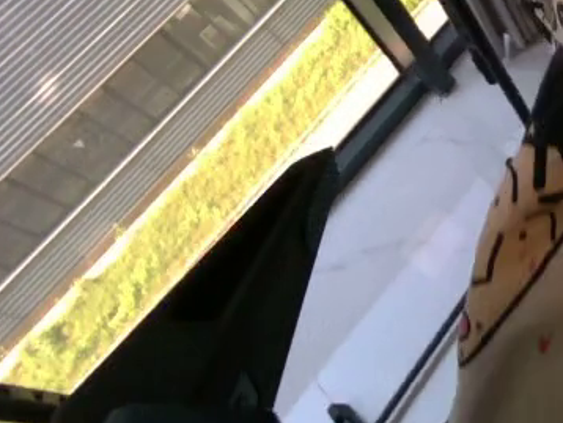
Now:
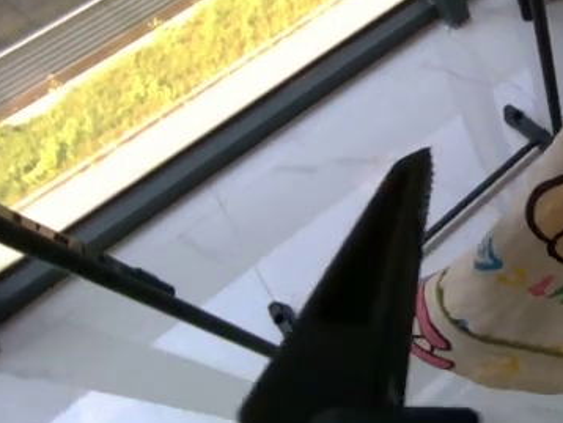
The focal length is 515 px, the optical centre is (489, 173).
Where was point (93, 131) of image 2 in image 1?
[160, 265]
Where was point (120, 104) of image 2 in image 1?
[178, 235]
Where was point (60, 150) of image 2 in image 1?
[135, 290]
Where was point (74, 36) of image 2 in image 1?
[128, 183]
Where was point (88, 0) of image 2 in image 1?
[134, 148]
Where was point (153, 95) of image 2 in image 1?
[205, 218]
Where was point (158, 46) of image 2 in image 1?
[200, 172]
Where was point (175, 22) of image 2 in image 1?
[211, 147]
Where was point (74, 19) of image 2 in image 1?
[125, 168]
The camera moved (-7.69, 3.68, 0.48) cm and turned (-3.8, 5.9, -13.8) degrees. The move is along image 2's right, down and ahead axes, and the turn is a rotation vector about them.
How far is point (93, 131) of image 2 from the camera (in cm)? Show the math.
Same point in image 1: (160, 265)
Lens distortion: small
With the camera's turn undone = (160, 265) rotated by (3.8, -5.9, 13.8) degrees = (72, 143)
Parallax in x = 72 - 93 = -21 px
Pixels from centre = 72 - 489 = -417 px
Depth = (focal length × move right - pixels from centre × move ahead) / parallax = (515 × (-7.69) - (-417) × 0.48) / (-21) = (-3960.35 - (-200.16)) / (-21) = -3760.19 / (-21) = 179.1 cm
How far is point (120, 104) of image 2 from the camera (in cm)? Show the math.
Same point in image 1: (178, 235)
Lens distortion: small
With the camera's turn undone = (178, 235) rotated by (3.8, -5.9, 13.8) degrees = (99, 116)
Parallax in x = 99 - 120 = -21 px
Pixels from centre = 99 - 489 = -390 px
Depth = (focal length × move right - pixels from centre × move ahead) / parallax = (515 × (-7.69) - (-390) × 0.48) / (-21) = (-3960.35 - (-187.2)) / (-21) = -3773.15 / (-21) = 179.7 cm
